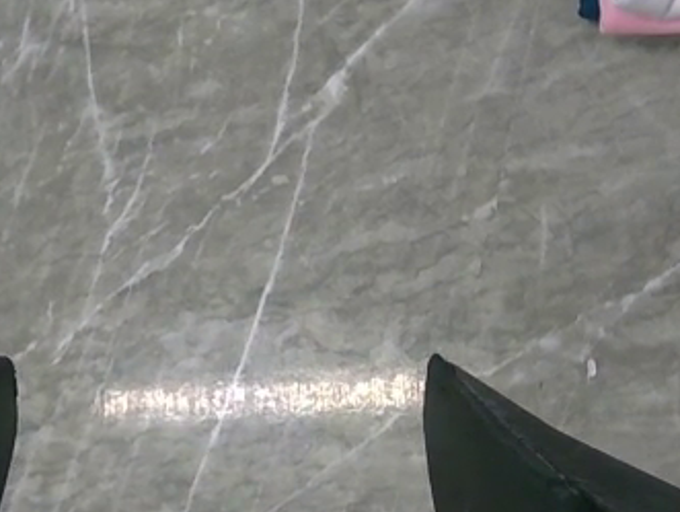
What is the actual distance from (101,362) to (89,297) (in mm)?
39

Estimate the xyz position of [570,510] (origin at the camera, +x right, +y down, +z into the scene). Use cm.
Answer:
(2.3, 2.6, 8.4)

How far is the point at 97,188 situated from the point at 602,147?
269 millimetres

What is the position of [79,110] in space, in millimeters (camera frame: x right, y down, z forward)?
(-158, -88, 476)

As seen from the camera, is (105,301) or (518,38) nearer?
(518,38)

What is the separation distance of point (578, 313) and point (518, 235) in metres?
0.043

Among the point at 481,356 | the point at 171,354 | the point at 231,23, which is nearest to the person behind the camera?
the point at 481,356

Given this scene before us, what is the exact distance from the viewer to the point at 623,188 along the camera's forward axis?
0.360m

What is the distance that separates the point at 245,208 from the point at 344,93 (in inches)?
3.04

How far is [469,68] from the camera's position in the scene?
1.305ft

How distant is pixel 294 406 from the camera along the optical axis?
0.385m

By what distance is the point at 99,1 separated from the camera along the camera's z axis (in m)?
0.491

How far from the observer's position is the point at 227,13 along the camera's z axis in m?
0.455

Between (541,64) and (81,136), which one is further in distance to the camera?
(81,136)

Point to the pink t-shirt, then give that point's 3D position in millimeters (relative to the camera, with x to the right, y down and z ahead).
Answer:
(660, 21), at (130, -96, 350)

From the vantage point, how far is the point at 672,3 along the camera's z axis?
0.342 metres

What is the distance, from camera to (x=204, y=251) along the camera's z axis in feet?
1.386

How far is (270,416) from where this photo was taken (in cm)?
38.7
